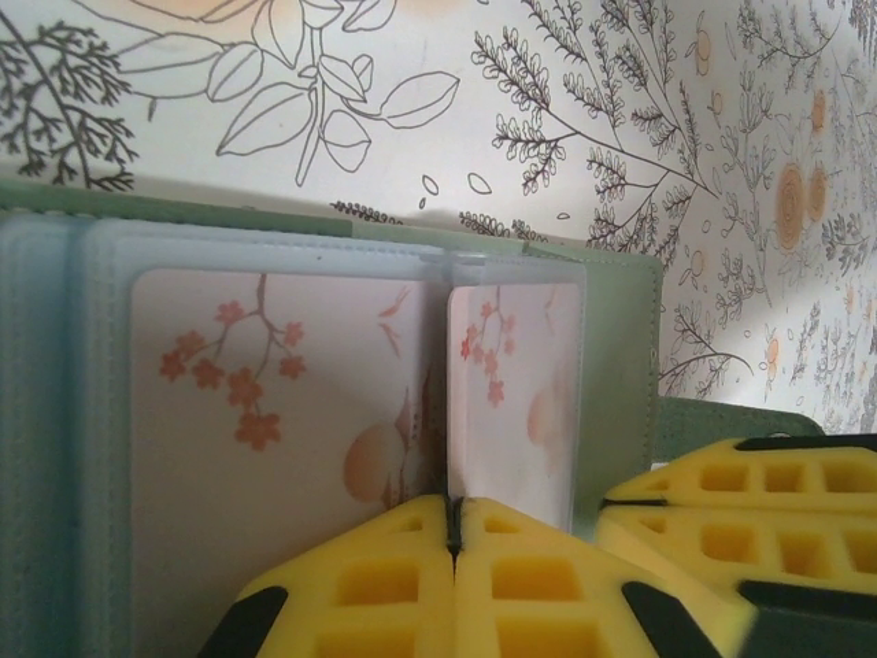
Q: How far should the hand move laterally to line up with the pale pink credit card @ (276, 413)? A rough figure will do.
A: 1 in to the left.
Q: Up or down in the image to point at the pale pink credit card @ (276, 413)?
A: Up.
